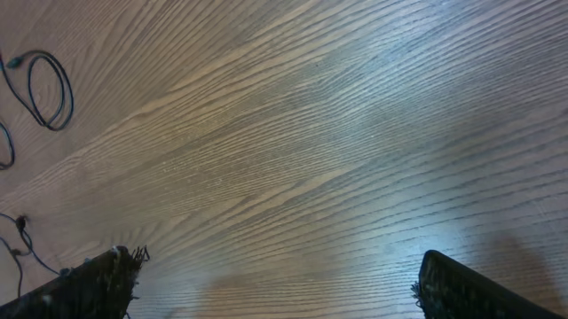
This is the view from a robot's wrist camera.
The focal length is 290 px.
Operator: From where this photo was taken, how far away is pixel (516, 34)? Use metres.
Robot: 0.212 metres
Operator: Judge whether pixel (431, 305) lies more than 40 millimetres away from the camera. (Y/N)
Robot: Y
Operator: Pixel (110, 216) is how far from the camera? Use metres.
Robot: 0.501 metres
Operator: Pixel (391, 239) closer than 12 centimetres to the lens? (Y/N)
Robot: N
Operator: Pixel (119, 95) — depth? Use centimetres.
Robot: 41.8 centimetres
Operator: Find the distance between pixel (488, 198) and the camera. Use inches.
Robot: 9.6 inches
